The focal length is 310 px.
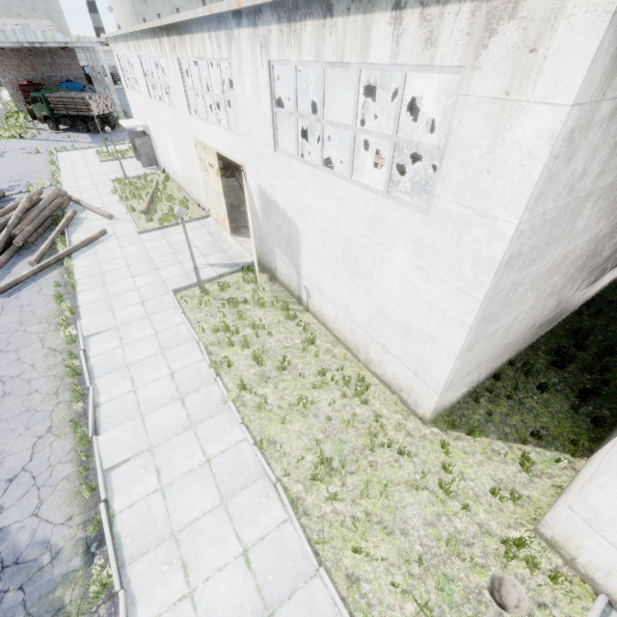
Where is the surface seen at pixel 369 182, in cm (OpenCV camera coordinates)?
(396, -814, 1995)

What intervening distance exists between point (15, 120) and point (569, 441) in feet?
208

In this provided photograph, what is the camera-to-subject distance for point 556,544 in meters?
5.64

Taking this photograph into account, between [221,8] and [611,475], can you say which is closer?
[611,475]

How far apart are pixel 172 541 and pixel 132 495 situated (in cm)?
137

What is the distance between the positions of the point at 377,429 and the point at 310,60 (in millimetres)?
8183

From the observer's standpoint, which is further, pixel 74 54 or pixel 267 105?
pixel 74 54

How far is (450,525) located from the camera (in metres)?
6.06

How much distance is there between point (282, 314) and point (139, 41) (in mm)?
17746

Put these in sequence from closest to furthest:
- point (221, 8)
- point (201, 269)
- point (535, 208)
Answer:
point (535, 208)
point (221, 8)
point (201, 269)

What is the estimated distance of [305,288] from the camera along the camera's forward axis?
10555 mm

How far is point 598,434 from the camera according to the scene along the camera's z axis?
7484 millimetres

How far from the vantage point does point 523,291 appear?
6.15 m

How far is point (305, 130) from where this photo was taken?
30.4 m

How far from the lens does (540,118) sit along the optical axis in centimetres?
364

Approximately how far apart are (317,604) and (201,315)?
838 cm

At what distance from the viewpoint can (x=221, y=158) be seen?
2597 cm

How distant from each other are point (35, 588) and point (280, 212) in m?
10.1

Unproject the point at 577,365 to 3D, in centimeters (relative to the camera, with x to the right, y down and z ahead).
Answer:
(792, 169, 907)

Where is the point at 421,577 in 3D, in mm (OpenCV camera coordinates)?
(2007, 4773, 5465)

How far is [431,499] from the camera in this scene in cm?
641

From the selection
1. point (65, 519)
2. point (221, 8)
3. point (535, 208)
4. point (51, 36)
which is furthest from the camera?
point (51, 36)

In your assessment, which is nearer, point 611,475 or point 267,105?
point 611,475
